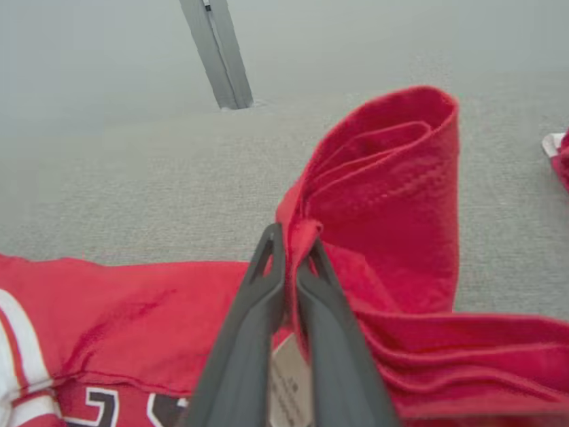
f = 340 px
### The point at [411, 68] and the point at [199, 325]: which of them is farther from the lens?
The point at [411, 68].

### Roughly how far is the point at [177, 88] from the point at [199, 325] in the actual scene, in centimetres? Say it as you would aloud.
Sixty-one centimetres.

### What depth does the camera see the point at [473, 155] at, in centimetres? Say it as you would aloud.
Twenty-five centimetres.

